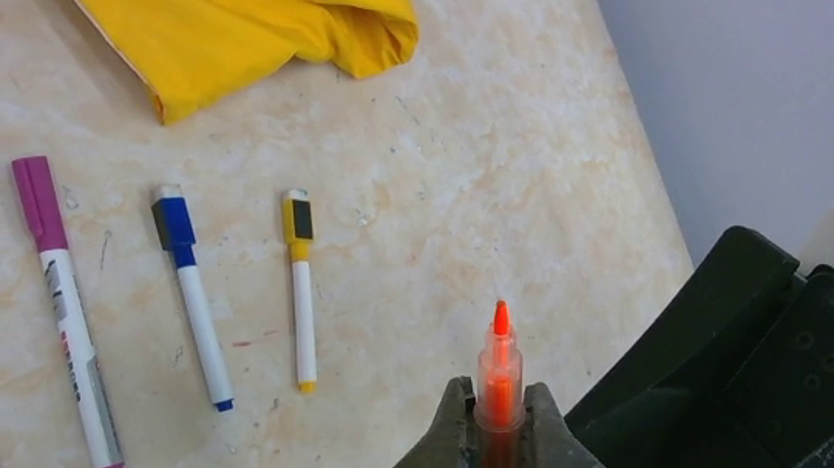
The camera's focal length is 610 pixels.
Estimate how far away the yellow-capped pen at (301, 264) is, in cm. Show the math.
True size ≈ 11.3 cm
Endpoints: (295, 188), (313, 392)
Apparent size = √((313 - 295)² + (392 - 188)²) = 205 px
Distance from the camera = focal length · true size / apparent size = 610 · 11.3 / 205 = 33.6 cm
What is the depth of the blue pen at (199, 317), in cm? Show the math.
True size ≈ 11.3 cm
Endpoints: (162, 185), (226, 409)
Apparent size = √((226 - 162)² + (409 - 185)²) = 233 px
Distance from the camera = focal length · true size / apparent size = 610 · 11.3 / 233 = 29.6 cm
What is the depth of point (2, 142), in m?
0.25
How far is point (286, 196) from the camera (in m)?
0.34
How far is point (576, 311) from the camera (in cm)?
53.3
